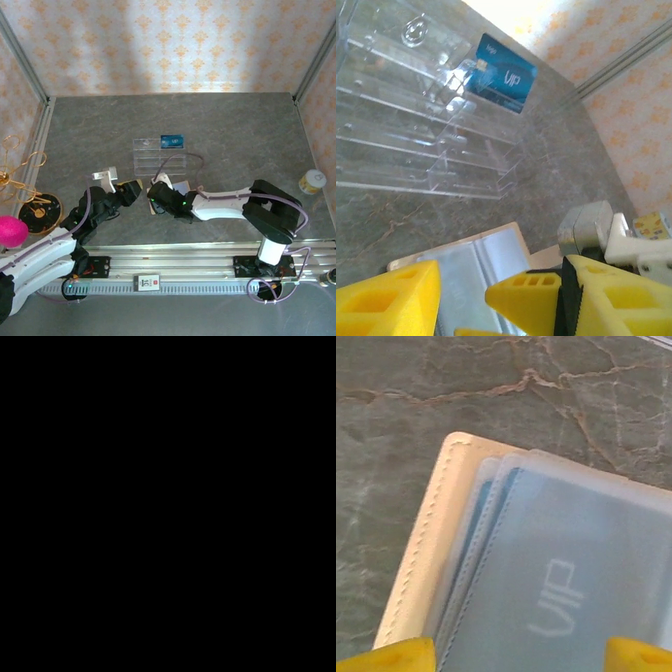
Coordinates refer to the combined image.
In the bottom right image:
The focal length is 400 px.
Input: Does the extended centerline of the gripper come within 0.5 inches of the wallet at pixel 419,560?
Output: No
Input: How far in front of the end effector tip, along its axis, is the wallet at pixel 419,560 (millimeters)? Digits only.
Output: 33
